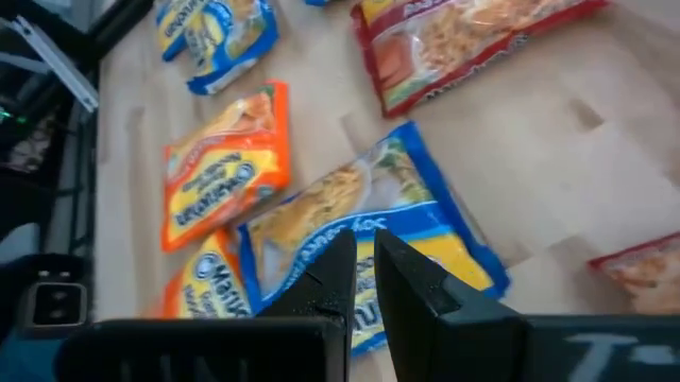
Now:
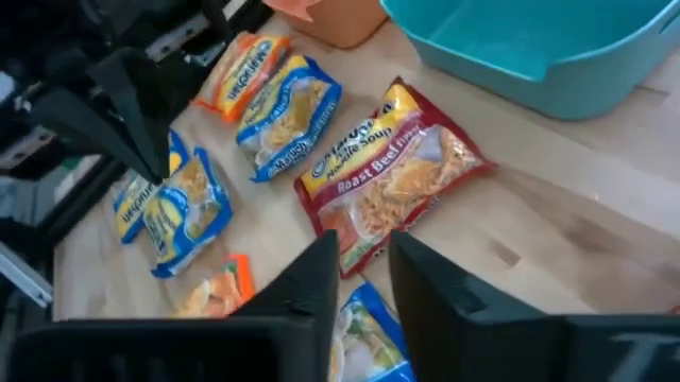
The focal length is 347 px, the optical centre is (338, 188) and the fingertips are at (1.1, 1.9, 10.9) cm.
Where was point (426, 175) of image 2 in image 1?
[518, 3]
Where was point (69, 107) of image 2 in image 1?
out of view
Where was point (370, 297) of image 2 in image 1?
[410, 137]
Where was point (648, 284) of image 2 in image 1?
out of view
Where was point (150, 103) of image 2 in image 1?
out of view
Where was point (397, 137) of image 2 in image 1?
out of view
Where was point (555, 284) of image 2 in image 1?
[639, 157]
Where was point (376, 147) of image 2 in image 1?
out of view
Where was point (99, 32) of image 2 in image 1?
out of view
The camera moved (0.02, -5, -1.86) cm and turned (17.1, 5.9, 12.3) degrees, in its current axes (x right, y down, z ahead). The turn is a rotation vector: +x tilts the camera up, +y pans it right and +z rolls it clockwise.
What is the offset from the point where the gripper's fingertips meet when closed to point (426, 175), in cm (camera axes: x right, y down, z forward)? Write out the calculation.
In image 1: (518, 3)
Lens distortion: small
Corrected for the turn = (518, 3) rotated by (-17.1, -5.9, -12.3) degrees = (432, 100)
Parallax in y = 100 - 175 = -75 px
Pixels from centre = 100 - 188 = -88 px
Depth = (focal length * move down - pixels from centre * move ahead) / parallax = (347 * (-5) - (-88) * (-1.86)) / (-75) = (-1735 - 163.68) / (-75) = -1898.68 / (-75) = 25.3 cm
Right of the camera = (x - centre x) * depth / focal length = (426 - 338) * 25.3 / 347 = 6.4 cm
Down from the camera = (y - centre y) * depth / focal length = (175 - 188) * 25.3 / 347 = -0.9 cm
From the fingertips = (right, down, depth) - fingertips = (6.4, -0.9, 25.3) - (1.1, 1.9, 10.9) = (5.3, -2.8, 14.4) cm
Would the fingertips close on that exact spot? no
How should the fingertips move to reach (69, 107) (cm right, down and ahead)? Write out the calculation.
In image 1: out of view, so can't triangulate
Depth ~ 20.6 cm
Right of the camera ~ -16.2 cm
Down from the camera ~ -4.9 cm
From the fingertips = (right, down, depth) - fingertips = (-16.2, -4.9, 20.6) - (1.1, 1.9, 10.9) = (-17.3, -6.8, 9.7) cm
Would the fingertips close on that exact spot? no
